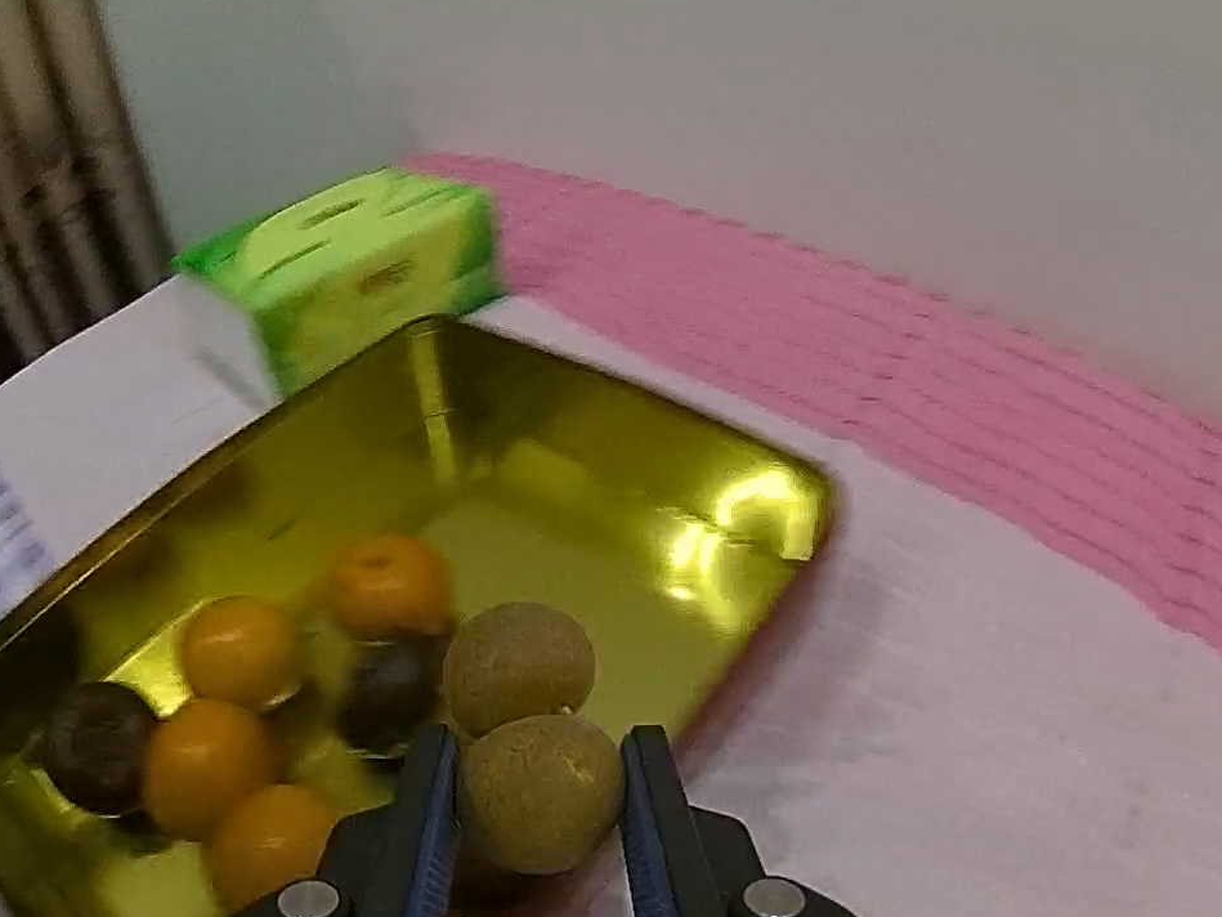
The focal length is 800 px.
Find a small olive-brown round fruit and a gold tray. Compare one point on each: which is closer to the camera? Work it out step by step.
Small olive-brown round fruit: pixel (517, 660), depth ~ 12.1 cm
Gold tray: pixel (559, 484), depth ~ 28.9 cm
Depths: 12.1 < 28.9
Closer: small olive-brown round fruit
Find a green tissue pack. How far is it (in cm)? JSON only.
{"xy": [301, 287], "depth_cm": 30.7}
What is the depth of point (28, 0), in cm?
70.7
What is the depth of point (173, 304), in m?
0.43
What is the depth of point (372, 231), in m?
0.33
